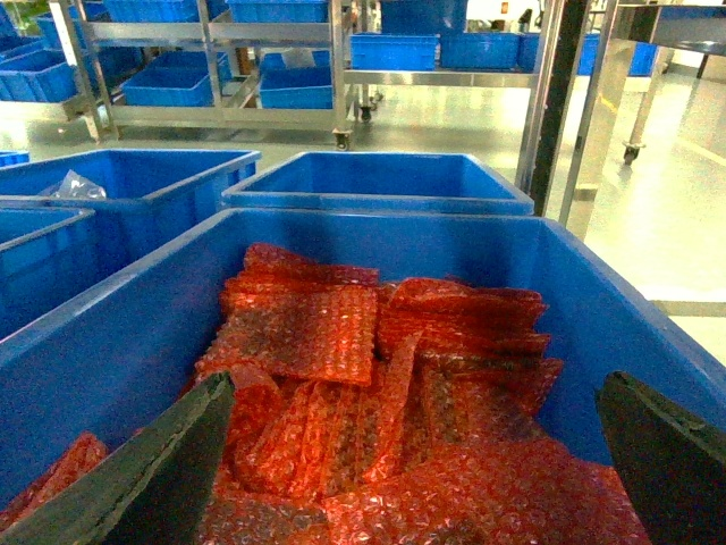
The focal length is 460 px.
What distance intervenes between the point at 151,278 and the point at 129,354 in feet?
0.185

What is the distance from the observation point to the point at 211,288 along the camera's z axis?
41.8 cm

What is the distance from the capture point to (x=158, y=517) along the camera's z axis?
0.235 feet

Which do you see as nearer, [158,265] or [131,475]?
[131,475]

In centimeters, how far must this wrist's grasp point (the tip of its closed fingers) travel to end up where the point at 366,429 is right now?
20.2

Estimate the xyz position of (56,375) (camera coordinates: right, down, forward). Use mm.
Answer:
(-164, 49, 237)

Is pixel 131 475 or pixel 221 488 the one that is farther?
pixel 221 488

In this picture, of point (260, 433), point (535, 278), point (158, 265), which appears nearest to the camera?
point (260, 433)

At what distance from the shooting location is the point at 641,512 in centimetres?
8.7

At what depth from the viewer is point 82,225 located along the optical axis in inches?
18.59

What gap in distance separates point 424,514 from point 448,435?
0.091 metres

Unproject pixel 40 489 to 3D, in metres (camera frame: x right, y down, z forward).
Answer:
(-0.158, 0.100, 0.218)

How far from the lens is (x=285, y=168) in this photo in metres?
0.744

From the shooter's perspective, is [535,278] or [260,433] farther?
[535,278]

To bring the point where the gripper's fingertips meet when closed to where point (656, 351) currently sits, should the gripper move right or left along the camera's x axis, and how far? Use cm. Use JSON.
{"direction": "right", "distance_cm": 14.2}

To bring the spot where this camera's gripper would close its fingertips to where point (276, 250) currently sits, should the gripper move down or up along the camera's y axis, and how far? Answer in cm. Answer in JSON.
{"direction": "up", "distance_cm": 5.5}

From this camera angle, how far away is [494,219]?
1.551 ft

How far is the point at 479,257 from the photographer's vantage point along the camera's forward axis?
1.595 ft

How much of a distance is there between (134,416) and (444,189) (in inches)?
29.63

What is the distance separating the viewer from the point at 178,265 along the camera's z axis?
36.2 cm

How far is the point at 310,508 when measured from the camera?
228 mm

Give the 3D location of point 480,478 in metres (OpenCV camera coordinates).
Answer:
(0.056, 0.099, 0.229)

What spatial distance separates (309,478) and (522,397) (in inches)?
7.97

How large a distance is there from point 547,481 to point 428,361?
0.162 meters

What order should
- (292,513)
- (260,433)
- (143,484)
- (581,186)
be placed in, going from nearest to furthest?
(143,484) → (292,513) → (260,433) → (581,186)

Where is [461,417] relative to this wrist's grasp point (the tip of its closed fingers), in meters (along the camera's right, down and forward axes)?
(0.057, 0.074, 0.225)

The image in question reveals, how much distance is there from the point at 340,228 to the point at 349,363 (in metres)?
0.188
